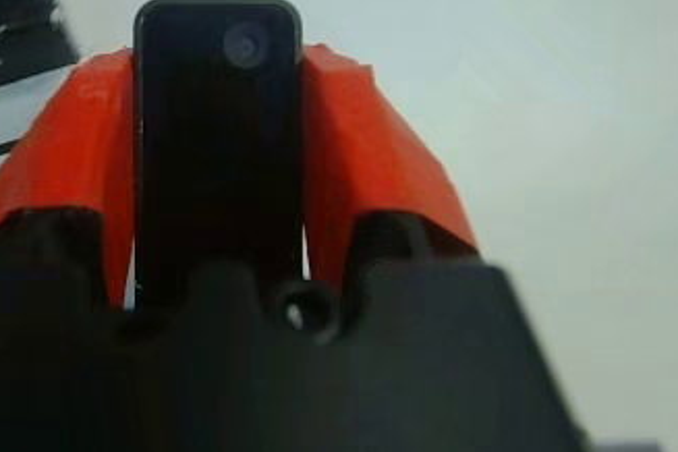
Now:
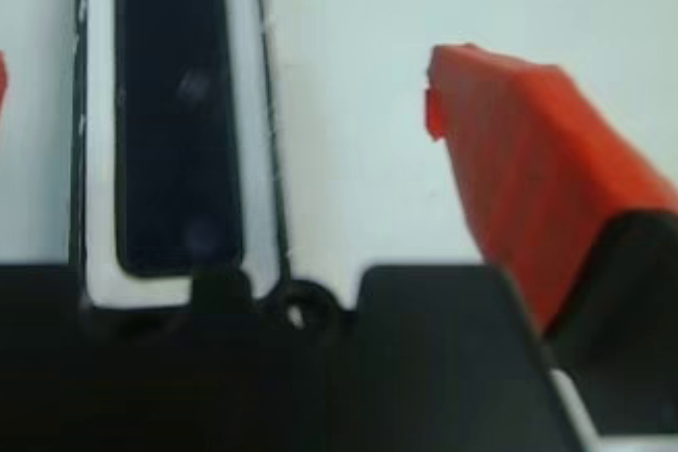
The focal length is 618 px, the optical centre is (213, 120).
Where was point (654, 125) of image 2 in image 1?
[569, 236]
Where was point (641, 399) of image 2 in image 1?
on the gripper
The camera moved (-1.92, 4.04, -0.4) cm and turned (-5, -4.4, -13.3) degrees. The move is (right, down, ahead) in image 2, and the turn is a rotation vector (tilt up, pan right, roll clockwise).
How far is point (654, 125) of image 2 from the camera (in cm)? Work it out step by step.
Match in image 1: (569, 236)
Lens distortion: small
With the camera's turn undone = (569, 236) rotated by (5, 4.4, 13.3) degrees = (596, 272)
Shift in y = 272 - 125 = 147 px
Pixels from centre = 272 - 120 = 152 px
Depth = (focal length * move down - pixels from centre * move ahead) / shift = (618 * 4.04 - 152 * (-0.4)) / 147 = (2496.72 - (-60.8)) / 147 = 2557.52 / 147 = 17.4 cm
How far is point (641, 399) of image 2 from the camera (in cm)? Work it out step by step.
Match in image 1: it moves with the camera, so can't triangulate
Estimated depth ≈ 7.1 cm
